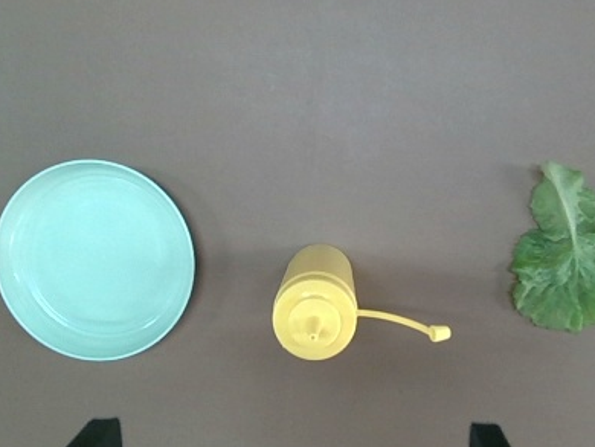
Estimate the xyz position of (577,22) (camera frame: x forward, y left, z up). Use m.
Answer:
(0.541, -0.267, 0.192)

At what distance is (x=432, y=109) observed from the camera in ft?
1.850

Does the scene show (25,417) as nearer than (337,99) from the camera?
No

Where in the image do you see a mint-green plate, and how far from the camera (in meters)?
[95,258], 0.608 meters

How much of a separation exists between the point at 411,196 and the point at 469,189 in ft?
0.188

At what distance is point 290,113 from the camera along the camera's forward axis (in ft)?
1.895

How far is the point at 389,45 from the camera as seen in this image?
22.08 inches

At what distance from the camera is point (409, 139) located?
0.569m

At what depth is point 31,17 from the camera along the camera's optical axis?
1.944 ft

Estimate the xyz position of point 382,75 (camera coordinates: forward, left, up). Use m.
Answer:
(0.565, -0.082, 0.143)

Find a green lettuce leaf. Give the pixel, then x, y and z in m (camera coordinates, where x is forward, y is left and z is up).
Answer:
[569,252], at (0.550, -0.263, -0.028)

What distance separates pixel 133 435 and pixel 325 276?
1.058 feet

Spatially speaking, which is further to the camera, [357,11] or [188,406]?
[188,406]

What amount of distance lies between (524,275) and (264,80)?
31.6 centimetres

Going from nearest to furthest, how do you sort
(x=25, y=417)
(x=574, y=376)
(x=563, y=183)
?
(x=563, y=183)
(x=574, y=376)
(x=25, y=417)

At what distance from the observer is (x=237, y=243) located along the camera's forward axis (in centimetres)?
59.8

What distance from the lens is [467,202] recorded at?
1.874 ft

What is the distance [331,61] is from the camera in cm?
56.8

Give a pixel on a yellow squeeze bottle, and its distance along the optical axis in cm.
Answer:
[313, 302], 42.4 cm

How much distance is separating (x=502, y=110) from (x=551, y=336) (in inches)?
9.14
